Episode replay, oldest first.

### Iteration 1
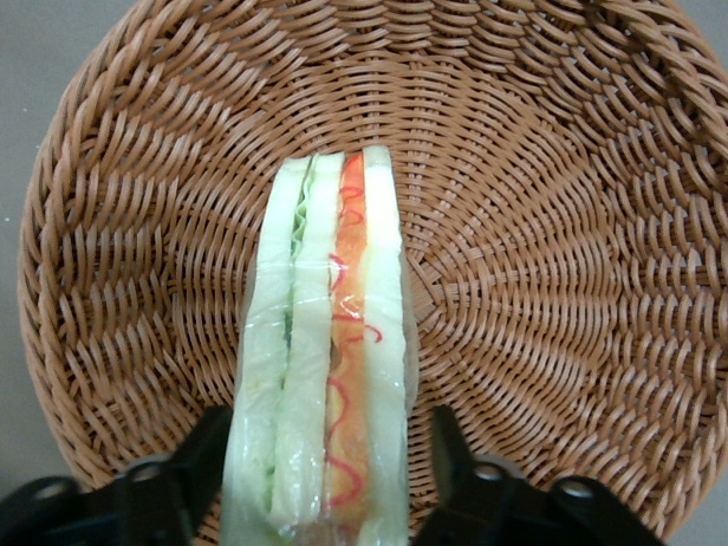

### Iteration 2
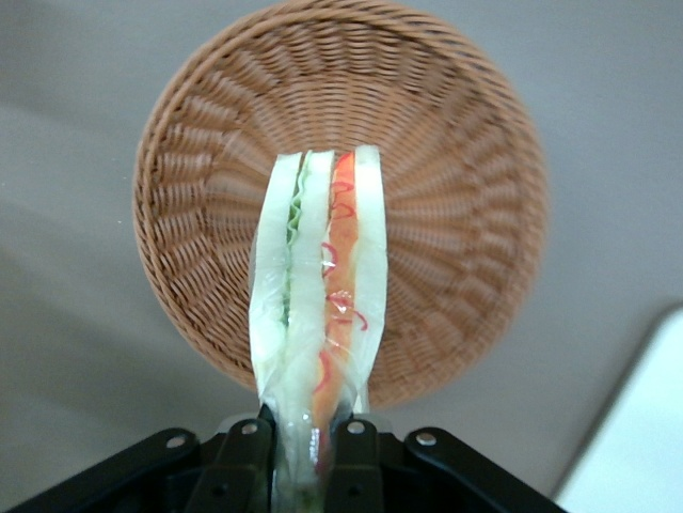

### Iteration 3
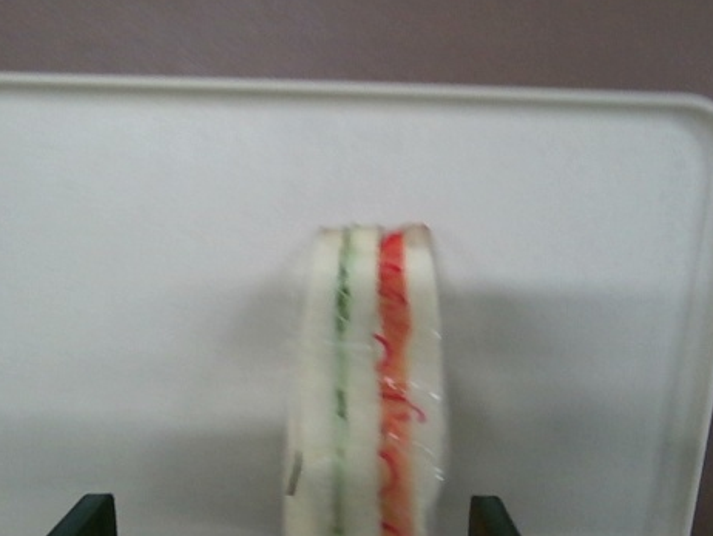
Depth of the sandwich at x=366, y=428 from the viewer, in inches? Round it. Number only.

8

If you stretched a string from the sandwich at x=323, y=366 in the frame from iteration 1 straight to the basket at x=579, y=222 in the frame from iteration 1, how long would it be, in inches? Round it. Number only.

6

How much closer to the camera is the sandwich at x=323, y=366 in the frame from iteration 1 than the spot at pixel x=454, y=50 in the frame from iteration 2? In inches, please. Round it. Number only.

5

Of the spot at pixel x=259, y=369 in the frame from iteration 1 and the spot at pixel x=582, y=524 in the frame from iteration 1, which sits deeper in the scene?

spot at pixel x=259, y=369 in the frame from iteration 1

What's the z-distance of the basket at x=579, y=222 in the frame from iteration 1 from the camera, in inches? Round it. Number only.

8

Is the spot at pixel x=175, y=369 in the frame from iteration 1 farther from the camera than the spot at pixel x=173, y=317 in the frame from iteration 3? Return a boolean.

false

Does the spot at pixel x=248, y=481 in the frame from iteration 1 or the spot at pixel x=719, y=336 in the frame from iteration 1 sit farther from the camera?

spot at pixel x=719, y=336 in the frame from iteration 1

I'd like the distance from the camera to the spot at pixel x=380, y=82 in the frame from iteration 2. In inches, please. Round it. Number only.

12

